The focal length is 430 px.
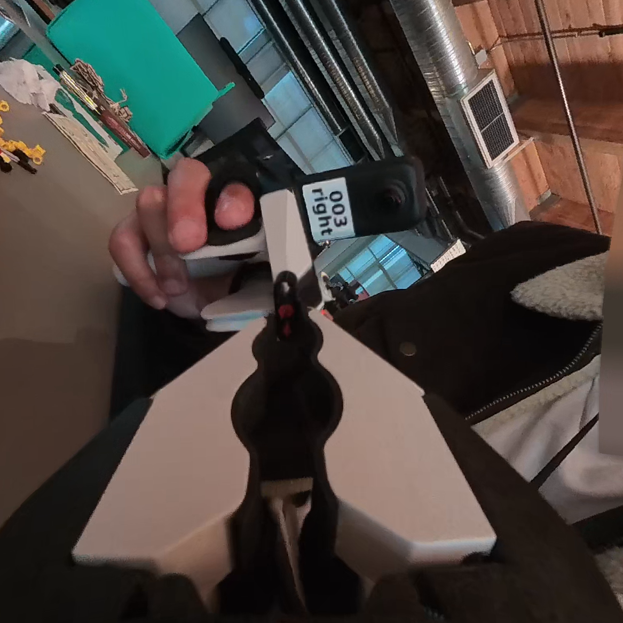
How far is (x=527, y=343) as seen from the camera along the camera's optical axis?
14.25 inches

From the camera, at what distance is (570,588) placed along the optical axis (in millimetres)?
58

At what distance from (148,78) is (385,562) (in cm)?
142.4

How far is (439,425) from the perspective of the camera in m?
0.087

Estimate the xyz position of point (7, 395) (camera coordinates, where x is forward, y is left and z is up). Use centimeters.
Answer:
(18.5, 13.7, -3.9)

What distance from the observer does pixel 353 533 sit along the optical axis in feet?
0.217

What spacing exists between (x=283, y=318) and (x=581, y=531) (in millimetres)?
235

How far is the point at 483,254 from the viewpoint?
44.7cm

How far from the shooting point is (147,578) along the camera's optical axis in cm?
5.7

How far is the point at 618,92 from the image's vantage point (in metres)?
3.585

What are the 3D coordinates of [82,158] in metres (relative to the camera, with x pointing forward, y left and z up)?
(0.586, 0.307, 0.199)

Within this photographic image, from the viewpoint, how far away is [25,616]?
0.051 metres

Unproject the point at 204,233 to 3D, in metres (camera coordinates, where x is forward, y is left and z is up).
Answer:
(0.201, 0.050, 0.035)

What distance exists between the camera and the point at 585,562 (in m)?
0.062

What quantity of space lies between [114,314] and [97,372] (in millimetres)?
88

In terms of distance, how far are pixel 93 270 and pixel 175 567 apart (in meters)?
0.348
